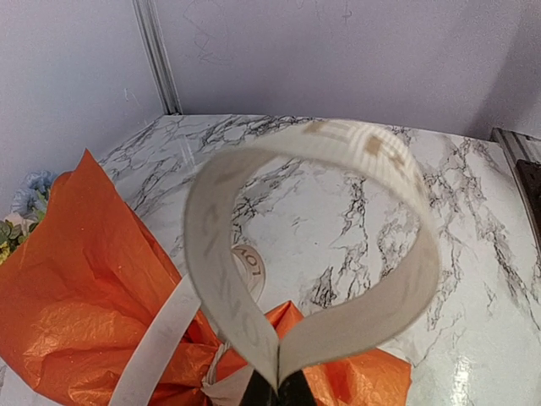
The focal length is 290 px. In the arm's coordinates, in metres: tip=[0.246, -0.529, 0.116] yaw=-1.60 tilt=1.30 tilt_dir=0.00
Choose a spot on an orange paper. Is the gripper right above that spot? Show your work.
Orange paper: pixel (85, 287)
Going straight down, the gripper lands: below the picture
Gap right in the picture ≈ -0.179 m
Gap up in the picture ≈ 0.079 m
Picture right, in the arm's axes = (cos(yaw), sin(yaw)) = (cos(-1.60), sin(-1.60)) = (-0.029, -1.000)
Picture up, in the arm's axes = (-sin(yaw), cos(yaw)) = (1.000, -0.029)
Move = gap right * picture right + gap up * picture up = -0.179 * (-0.029, -1.000) + 0.079 * (1.000, -0.029) = (0.084, 0.177) m
New position = tip + move = (0.246, -0.529) + (0.084, 0.177) = (0.330, -0.352) m
Distance to move = sqrt(0.084^2 + 0.177^2) = 0.196 m
Lined up (within 0.02 m)? 0.196 >= 0.02, so no
